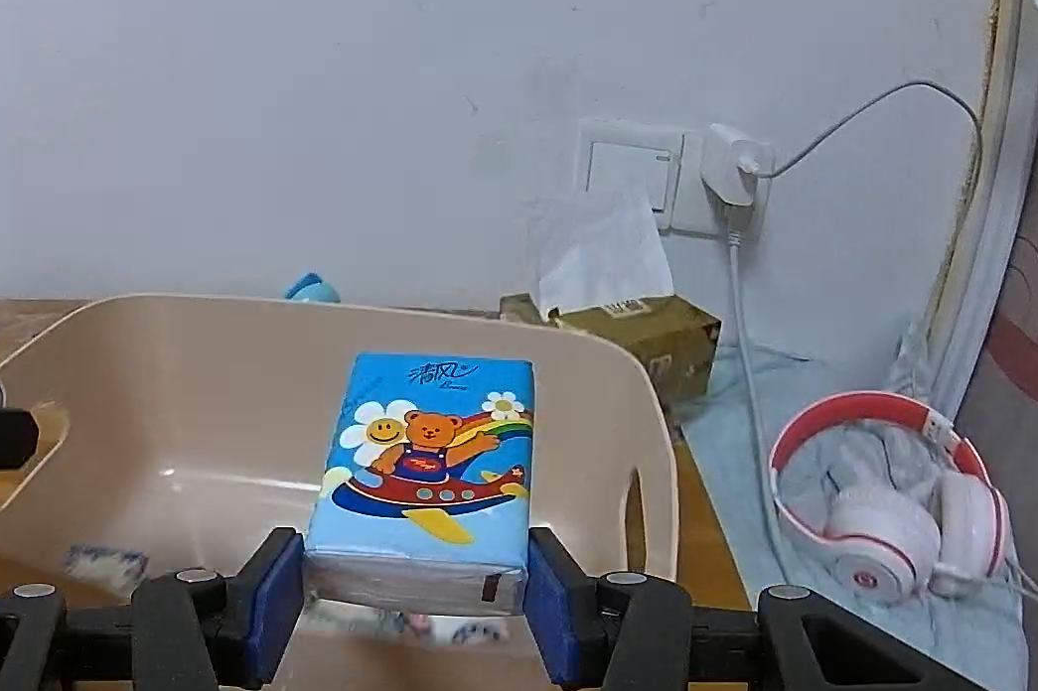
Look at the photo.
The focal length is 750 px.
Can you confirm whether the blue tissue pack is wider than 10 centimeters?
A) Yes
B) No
B
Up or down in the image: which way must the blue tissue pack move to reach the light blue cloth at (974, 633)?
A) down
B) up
A
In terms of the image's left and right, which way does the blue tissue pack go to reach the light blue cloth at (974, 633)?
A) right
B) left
A
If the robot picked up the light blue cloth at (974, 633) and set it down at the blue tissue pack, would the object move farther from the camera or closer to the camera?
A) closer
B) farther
A
